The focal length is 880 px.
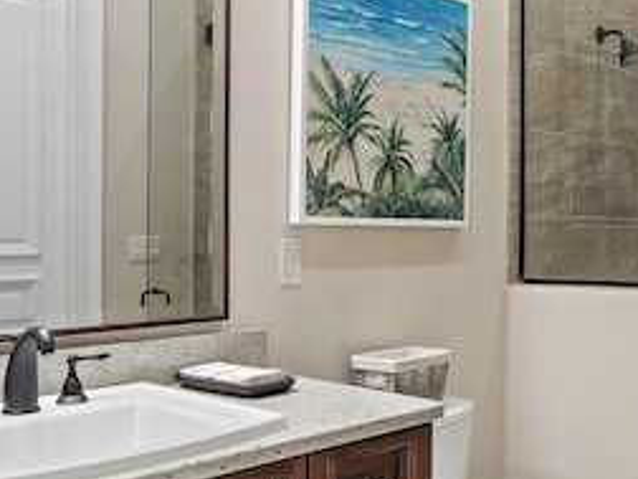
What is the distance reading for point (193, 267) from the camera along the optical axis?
194 centimetres

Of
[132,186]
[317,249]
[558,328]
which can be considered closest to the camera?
[132,186]

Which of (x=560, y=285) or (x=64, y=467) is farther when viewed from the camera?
(x=560, y=285)

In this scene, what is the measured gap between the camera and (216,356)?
195 cm

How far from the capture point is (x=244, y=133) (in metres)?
2.06

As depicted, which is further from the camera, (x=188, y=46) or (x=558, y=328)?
(x=558, y=328)

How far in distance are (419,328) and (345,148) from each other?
0.58 meters

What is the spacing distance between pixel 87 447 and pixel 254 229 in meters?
0.70

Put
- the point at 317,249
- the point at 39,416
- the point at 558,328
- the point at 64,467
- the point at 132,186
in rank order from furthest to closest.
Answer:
the point at 558,328 → the point at 317,249 → the point at 132,186 → the point at 39,416 → the point at 64,467

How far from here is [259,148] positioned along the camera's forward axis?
2.09 metres

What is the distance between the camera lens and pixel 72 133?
1750mm

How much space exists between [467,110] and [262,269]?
0.91 meters

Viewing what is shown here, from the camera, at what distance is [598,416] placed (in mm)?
2554

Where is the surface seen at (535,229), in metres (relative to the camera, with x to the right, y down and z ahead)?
(0.70, -0.03, 2.81)

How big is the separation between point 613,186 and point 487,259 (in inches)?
18.9

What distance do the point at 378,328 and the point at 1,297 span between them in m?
1.04

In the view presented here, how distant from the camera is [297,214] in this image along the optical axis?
2.14 metres

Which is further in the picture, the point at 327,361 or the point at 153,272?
the point at 327,361

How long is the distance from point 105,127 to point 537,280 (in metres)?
1.53

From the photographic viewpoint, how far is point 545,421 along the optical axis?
269 cm

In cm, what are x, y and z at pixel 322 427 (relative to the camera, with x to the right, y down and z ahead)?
(1, 31, 145)

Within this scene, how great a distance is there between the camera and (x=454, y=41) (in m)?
2.57

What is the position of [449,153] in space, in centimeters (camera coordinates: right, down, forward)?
(38, -25, 255)
